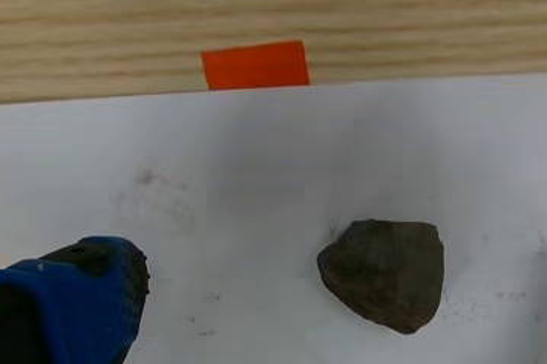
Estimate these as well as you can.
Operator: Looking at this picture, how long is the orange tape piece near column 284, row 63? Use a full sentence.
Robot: Judging from the image, the orange tape piece near column 284, row 63 is about 0.8 inches long.
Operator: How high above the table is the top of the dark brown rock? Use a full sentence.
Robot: The top of the dark brown rock is 0.6 inches above the table.
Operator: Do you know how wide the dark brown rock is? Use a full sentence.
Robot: Side to side, the width of the dark brown rock is about 1.0 inches.
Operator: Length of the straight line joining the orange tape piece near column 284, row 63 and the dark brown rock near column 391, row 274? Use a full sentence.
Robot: The Euclidean distance from the orange tape piece near column 284, row 63 to the dark brown rock near column 391, row 274 measures 1.8 inches.
